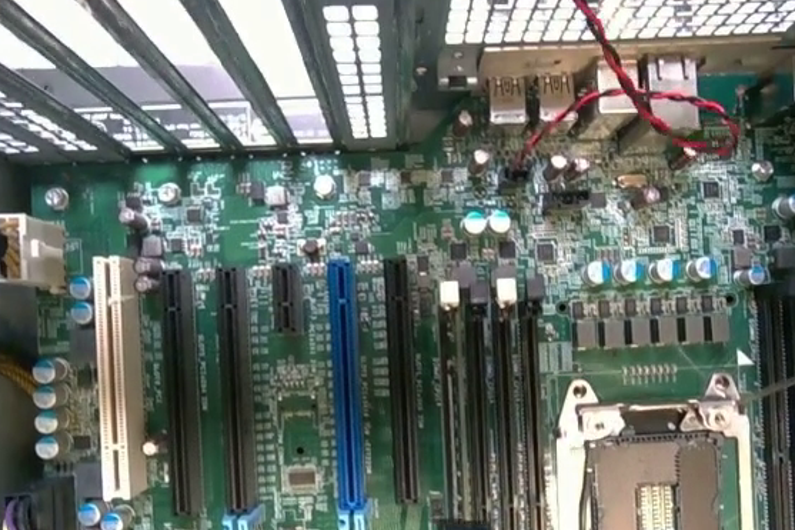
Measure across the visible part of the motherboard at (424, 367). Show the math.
Physical span ~ 28.1 cm
Opposite edges: (41, 382), (790, 354)
Apparent span = sqrt((790 - 41)**2 + (382 - 354)**2) = 750 px
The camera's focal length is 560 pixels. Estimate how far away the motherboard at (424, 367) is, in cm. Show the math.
Depth = focal length * physical span / apparent span = 560 * 28.1 / 750 = 21.0 cm
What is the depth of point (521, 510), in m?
0.212
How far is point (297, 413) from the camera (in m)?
0.212
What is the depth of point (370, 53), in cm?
13.9
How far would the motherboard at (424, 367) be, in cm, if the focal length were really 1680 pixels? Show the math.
Depth = focal length * physical span / apparent span = 1680 * 28.1 / 750 = 62.9 cm
